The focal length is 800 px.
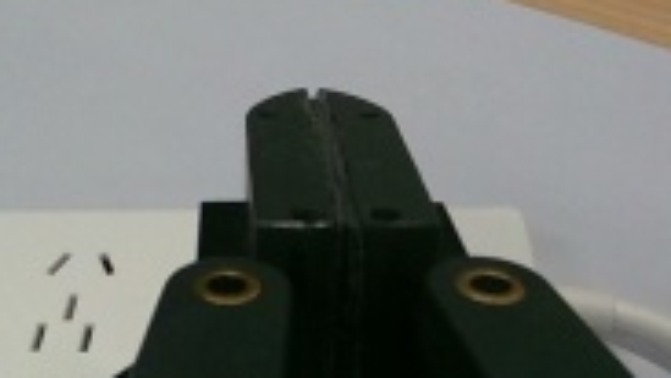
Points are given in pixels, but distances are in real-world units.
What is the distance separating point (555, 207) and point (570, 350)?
19.9 cm

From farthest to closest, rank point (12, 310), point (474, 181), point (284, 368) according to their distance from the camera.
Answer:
point (474, 181) → point (12, 310) → point (284, 368)

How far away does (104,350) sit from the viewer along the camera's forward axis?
0.198m

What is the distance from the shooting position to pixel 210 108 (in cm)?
29.5

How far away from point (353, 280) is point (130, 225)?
15.7 cm

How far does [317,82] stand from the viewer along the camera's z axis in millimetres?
302

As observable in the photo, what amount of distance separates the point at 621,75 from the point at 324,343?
0.814 feet

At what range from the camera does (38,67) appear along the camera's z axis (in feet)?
1.033

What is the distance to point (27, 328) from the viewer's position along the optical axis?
7.96 inches

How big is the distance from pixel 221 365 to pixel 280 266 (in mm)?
18

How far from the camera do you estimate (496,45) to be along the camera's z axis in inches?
12.38

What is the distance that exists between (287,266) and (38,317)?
147mm

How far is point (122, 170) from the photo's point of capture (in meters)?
0.274

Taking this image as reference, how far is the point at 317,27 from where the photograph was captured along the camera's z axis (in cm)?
32.6

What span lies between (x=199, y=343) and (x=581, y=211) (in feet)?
0.694

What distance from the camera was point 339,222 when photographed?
3.11 inches

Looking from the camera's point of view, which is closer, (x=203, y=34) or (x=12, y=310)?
(x=12, y=310)

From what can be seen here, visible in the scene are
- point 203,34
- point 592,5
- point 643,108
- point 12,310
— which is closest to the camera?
point 12,310

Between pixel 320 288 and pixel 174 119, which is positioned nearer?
pixel 320 288

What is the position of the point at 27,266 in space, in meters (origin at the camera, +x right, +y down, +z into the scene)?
(-0.085, 0.021, 0.215)

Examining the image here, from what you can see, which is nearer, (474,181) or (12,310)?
(12,310)

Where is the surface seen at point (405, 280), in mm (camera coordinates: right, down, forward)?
(7, 9, 81)

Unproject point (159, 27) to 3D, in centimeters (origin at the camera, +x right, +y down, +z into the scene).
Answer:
(-7.5, -6.9, 33.0)
